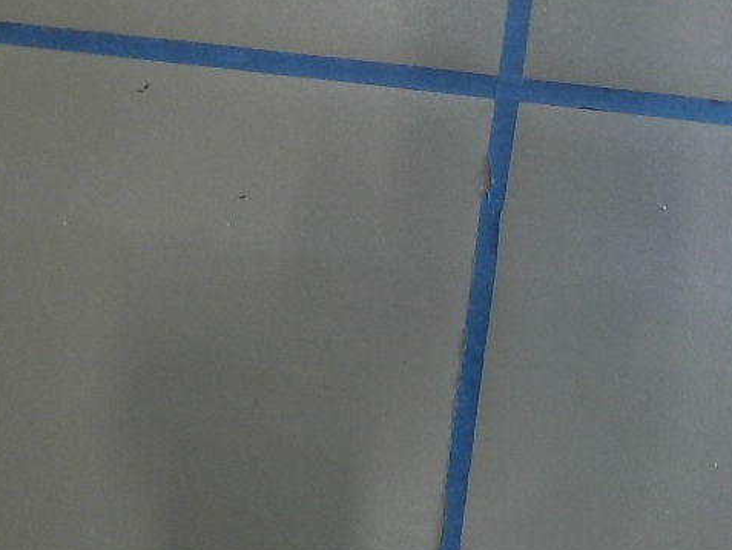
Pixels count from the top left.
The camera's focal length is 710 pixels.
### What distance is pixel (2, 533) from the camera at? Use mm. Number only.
322

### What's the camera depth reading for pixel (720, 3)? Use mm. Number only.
301

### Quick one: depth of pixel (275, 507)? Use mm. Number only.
312

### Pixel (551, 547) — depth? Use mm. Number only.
301

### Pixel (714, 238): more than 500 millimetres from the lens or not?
no

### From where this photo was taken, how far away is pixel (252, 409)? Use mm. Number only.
314

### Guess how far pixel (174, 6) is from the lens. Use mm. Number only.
322

